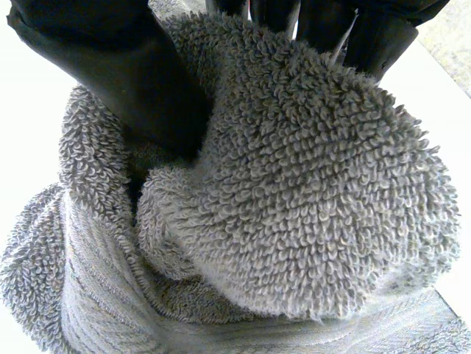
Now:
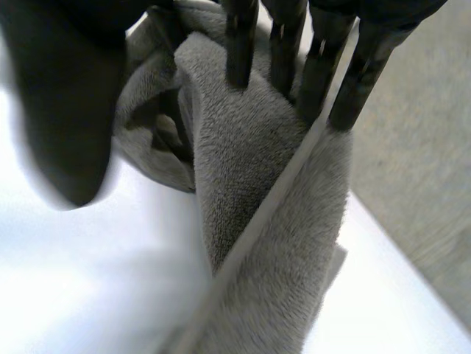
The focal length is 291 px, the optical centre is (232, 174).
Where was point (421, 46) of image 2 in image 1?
out of view
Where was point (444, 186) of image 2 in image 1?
out of view
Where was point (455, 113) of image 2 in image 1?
out of view
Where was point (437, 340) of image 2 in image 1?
out of view
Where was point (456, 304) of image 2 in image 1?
out of view
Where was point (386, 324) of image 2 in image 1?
out of view
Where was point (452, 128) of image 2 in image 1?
out of view
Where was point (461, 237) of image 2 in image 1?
out of view
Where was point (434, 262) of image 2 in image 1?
out of view
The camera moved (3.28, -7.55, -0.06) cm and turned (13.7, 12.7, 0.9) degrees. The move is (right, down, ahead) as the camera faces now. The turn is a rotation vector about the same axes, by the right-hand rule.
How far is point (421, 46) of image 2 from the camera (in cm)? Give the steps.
Same point in image 1: out of view, so can't triangulate
Depth by eye ≈ 67.7 cm
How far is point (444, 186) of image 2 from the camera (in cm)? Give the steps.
Same point in image 1: out of view, so can't triangulate
Depth by eye ≈ 58.4 cm
